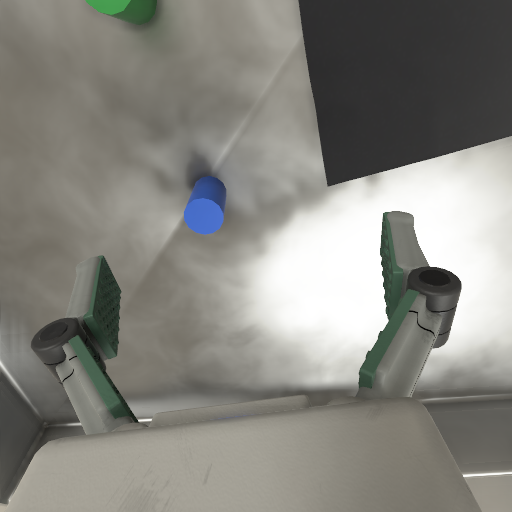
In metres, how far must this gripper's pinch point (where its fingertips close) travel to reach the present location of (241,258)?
0.113

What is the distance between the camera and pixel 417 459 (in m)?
0.048

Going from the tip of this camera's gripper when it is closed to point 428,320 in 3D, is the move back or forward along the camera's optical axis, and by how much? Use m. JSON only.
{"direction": "back", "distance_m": 0.062}

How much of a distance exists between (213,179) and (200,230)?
0.150ft

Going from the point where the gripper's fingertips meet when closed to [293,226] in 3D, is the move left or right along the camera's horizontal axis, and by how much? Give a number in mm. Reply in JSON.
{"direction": "right", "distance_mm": 38}

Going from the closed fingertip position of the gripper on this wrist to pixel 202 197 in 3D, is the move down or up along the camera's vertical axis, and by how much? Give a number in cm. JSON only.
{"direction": "up", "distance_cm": 3.6}

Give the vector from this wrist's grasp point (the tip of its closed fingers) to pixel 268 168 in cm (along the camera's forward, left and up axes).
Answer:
(7.1, -1.6, 6.4)

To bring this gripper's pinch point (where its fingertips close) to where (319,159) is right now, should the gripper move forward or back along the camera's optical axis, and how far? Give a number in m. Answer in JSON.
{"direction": "forward", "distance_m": 0.069}

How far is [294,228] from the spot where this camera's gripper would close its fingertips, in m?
0.108

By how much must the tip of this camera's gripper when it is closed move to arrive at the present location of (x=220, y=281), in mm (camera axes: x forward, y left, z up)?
(126, 27, -25)

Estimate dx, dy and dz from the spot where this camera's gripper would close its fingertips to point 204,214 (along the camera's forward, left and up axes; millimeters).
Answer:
(41, 27, 26)

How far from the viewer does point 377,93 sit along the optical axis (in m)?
0.204

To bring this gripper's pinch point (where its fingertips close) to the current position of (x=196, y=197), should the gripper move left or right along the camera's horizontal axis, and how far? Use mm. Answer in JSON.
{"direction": "left", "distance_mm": 32}

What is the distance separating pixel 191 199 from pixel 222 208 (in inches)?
0.82

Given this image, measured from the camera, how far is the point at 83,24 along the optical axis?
0.180 metres

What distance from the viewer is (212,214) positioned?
0.653 feet

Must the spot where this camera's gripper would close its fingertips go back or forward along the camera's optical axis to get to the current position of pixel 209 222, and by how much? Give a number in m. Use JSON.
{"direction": "forward", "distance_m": 0.044}

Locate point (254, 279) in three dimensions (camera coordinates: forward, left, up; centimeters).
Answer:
(28.4, 0.1, -2.2)

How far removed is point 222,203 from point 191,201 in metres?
0.022

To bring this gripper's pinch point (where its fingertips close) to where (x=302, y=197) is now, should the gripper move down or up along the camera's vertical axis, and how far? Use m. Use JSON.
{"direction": "up", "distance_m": 0.045}
